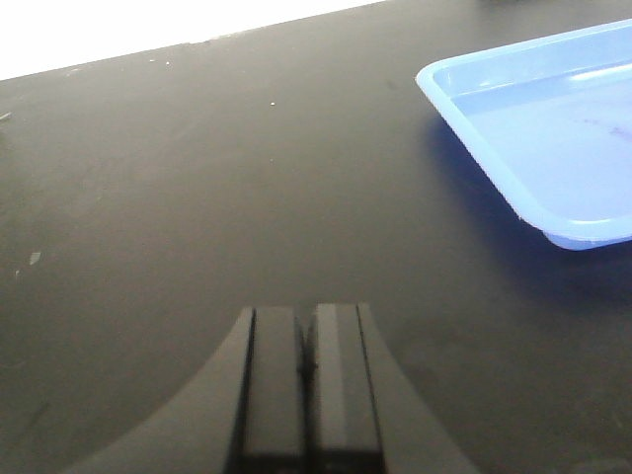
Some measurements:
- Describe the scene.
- A dark, slightly marked surface fills most of the view, with a bright area beyond its far edge. A light blue tray with rounded corners sits at the upper right, partly out of frame. The gripper's two grey fingers reach in from the bottom, close together.
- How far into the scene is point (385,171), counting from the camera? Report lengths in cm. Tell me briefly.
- The depth is 37.7 centimeters.
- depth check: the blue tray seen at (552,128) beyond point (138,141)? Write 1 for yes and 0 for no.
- 0
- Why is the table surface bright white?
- The table surface isn't white; it's dark, with a few small pale marks.
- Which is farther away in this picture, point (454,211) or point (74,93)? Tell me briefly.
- The more distant is point (74,93).
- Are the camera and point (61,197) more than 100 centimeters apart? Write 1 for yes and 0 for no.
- 0
